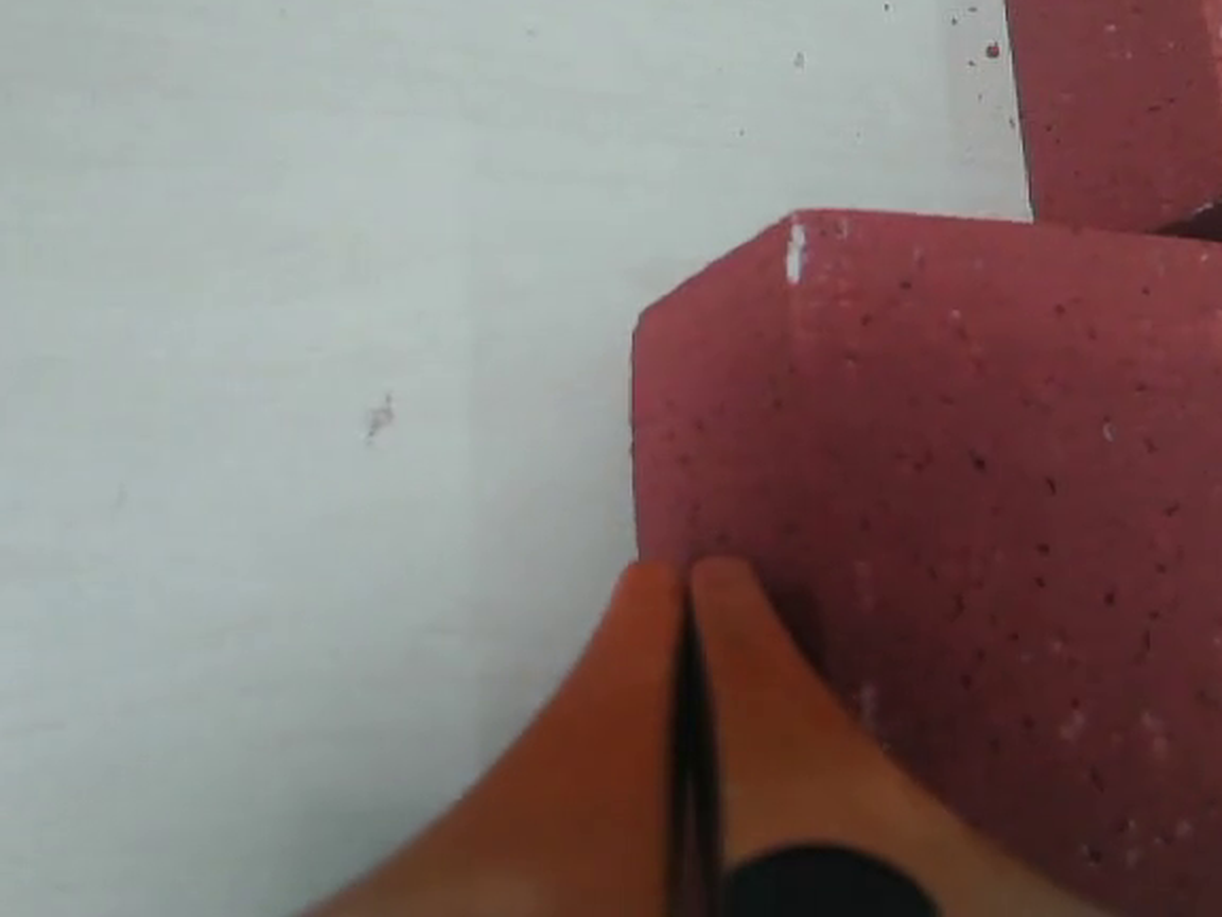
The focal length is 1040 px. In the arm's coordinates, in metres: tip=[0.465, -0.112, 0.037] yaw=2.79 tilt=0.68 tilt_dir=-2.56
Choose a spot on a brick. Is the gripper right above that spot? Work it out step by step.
Brick: pixel (1030, 470)
Going straight down, the gripper lands at: (550, 617)
Gap right in the image ≈ 0.038 m
Gap up in the image ≈ 0.020 m
Image right, in the arm's axes = (cos(yaw), sin(yaw)) = (cos(2.79), sin(2.79)) = (-0.939, 0.344)
Image up, in the arm's axes = (-sin(yaw), cos(yaw)) = (-0.344, -0.939)
Move = gap right × image right + gap up × image up = 0.038 × (-0.939, 0.344) + 0.020 × (-0.344, -0.939) = (-0.043, -0.006) m
New position = tip + move = (0.465, -0.112) + (-0.043, -0.006) = (0.422, -0.118) m
Length of the move = √((-0.043)² + (-0.006)²) = 0.043 m
Lined up (within 0.02 m)? 0.043 ≥ 0.02, so no
